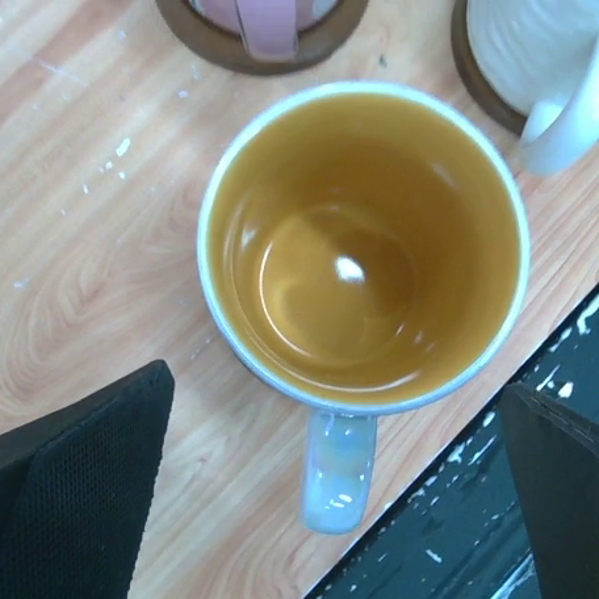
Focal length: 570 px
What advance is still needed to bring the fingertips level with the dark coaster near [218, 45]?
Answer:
186 mm
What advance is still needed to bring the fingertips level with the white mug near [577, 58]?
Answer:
137 mm
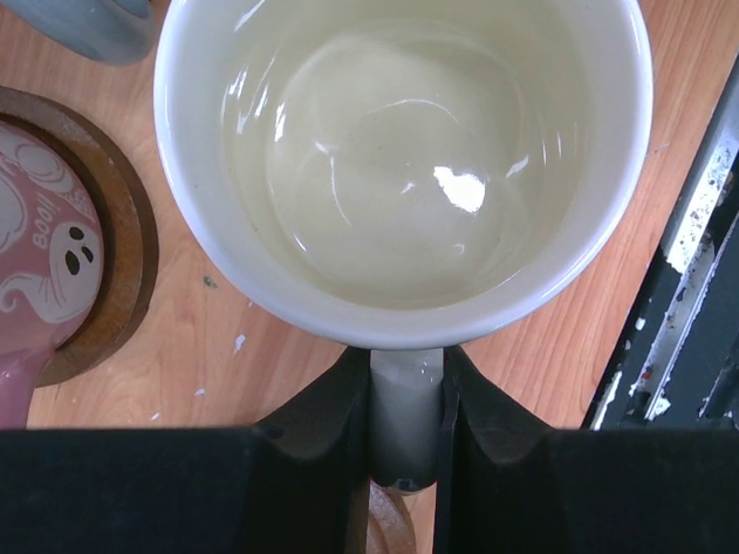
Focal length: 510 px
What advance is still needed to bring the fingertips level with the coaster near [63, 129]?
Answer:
67 mm
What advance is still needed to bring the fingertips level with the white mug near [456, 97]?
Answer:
40 mm
